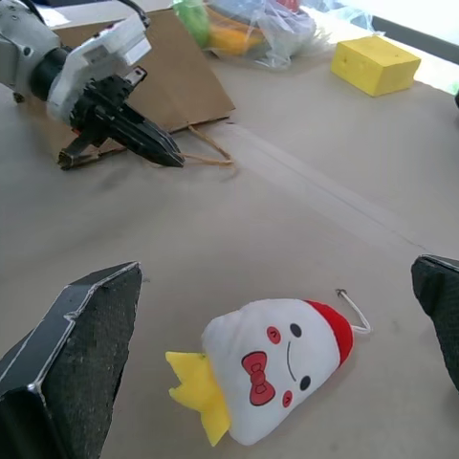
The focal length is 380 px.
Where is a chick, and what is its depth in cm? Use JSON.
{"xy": [273, 378], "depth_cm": 20.4}
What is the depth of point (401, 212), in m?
0.382
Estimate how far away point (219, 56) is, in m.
0.568
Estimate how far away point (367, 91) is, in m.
0.560
